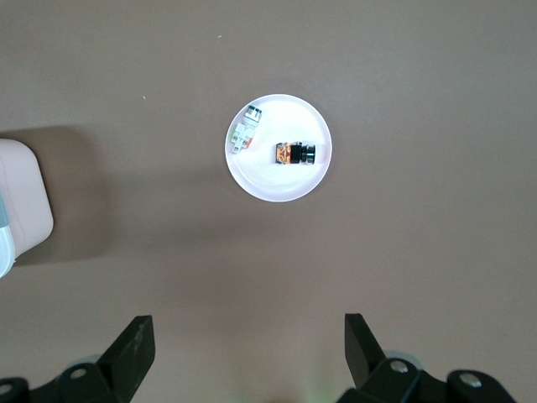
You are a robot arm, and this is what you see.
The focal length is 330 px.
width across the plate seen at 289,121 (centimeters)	18.5
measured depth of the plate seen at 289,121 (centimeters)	56.1
